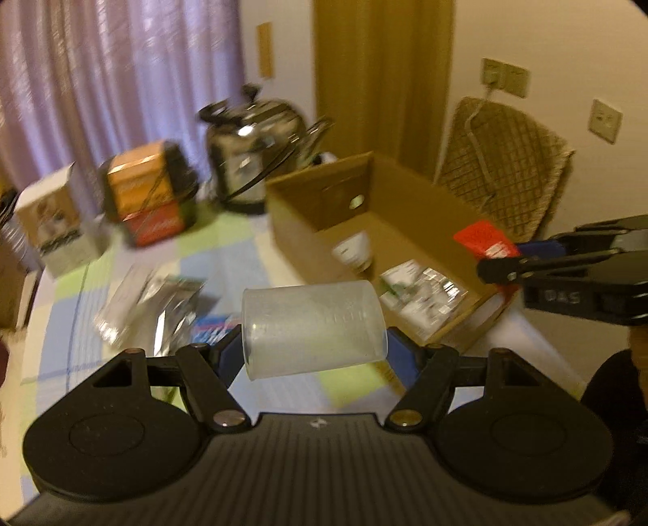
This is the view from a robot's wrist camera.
Operator: A horizontal line sweeps down the photo from the top edge. Which of the translucent plastic cup or the steel kettle does it touch first?
Robot: the steel kettle
Operator: Switching sharp focus from the steel kettle to the translucent plastic cup, should the focus distance move farther or nearer?
Robot: nearer
